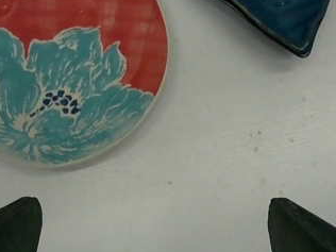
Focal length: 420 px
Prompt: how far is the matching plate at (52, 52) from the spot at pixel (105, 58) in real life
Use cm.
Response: Estimated: 5.1 cm.

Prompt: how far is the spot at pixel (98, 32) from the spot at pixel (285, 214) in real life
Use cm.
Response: Estimated: 31.3 cm.

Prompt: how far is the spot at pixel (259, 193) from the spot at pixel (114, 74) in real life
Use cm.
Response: Estimated: 17.1 cm.

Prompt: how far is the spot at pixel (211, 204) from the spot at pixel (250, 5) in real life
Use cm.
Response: Estimated: 17.7 cm.

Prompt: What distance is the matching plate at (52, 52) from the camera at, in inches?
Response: The matching plate at (52, 52) sits about 15.6 in away.

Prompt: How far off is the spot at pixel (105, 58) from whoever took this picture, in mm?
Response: About 393 mm from the camera.

